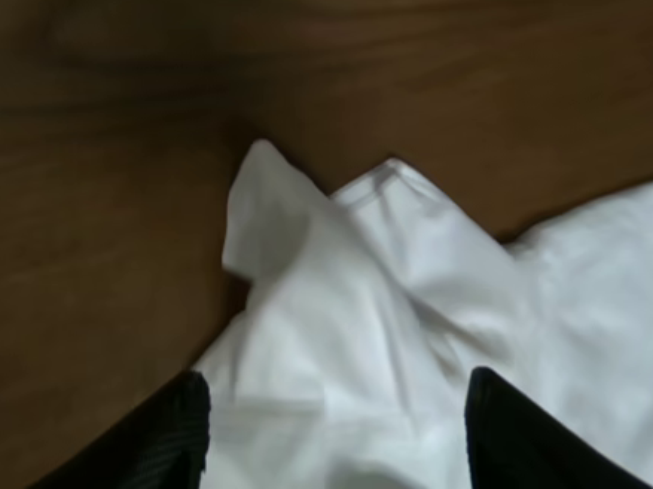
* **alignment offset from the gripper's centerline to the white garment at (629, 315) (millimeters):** right by 167, down by 90
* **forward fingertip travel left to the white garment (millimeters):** 144
